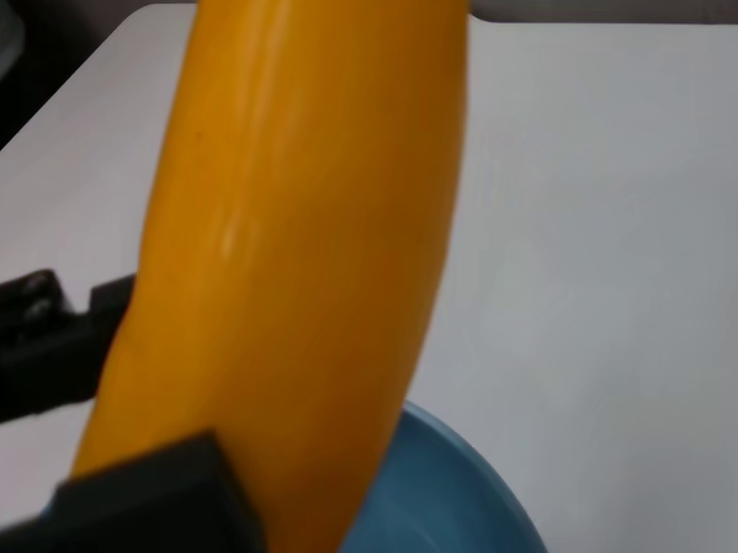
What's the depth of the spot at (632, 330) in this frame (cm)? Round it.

30 cm.

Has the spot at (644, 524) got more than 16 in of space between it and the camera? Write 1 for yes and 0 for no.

0

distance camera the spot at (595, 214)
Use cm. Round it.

34 cm.

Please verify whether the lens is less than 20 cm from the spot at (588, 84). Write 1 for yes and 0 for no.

0

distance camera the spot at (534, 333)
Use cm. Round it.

32 cm.

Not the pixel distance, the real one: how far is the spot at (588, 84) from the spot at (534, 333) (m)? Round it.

0.15 m.

